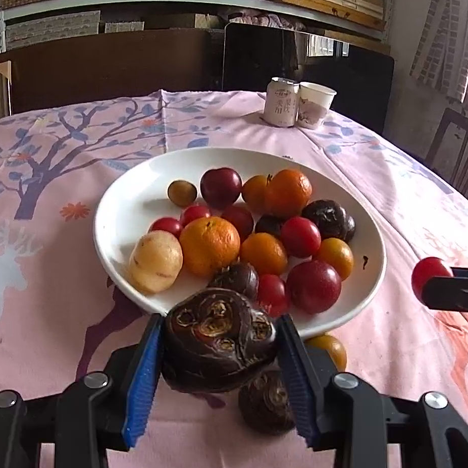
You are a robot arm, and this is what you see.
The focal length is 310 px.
If the image were mistakenly rotated 180 degrees, which side of centre would the white plate @ x=136, y=199 land on, left or right?
right
If a fog effect that thickens with distance were added to this image, which of the dark brown wrinkled fruit @ x=219, y=340 or the orange @ x=262, y=251 would look more washed out?
the orange
Working up from the photo's lower edge, would the orange @ x=262, y=251 be met sooner than the dark brown wrinkled fruit @ x=219, y=340?
no
